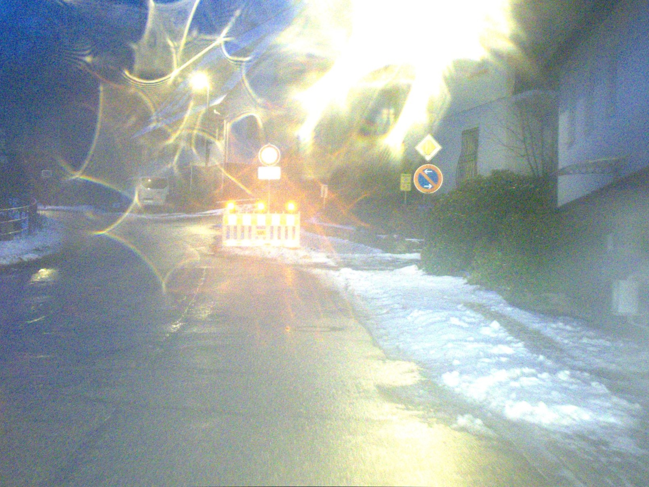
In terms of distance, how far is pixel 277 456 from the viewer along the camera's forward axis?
885 cm

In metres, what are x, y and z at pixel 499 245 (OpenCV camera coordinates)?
(3.19, 0.03, 25.35)

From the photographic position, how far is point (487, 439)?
9.55m

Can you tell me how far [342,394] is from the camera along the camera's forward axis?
11.7 m

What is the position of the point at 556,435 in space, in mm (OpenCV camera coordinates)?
(1590, 1305, 9558)

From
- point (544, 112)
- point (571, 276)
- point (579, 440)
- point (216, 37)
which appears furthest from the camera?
point (216, 37)

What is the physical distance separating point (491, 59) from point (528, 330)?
20210mm

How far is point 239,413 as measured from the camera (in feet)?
34.5

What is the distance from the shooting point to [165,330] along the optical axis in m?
16.8

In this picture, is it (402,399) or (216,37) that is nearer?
(402,399)

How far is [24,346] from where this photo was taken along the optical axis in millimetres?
15762

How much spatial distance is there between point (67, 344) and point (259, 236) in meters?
22.8

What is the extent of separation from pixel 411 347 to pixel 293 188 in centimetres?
2358

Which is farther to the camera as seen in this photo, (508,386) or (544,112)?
(544,112)

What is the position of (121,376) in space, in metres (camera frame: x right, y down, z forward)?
(-1.86, 1.21, 12.67)

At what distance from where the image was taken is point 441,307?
19806mm

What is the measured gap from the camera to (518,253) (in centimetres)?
2130

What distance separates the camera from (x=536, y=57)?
33.2 m

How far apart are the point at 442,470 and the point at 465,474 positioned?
9.0 inches

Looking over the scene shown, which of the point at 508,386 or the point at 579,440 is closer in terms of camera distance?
the point at 579,440

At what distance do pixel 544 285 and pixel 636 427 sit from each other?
1095 centimetres

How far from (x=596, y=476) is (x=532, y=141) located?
20.1 m

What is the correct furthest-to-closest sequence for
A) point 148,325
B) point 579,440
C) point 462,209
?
point 462,209
point 148,325
point 579,440
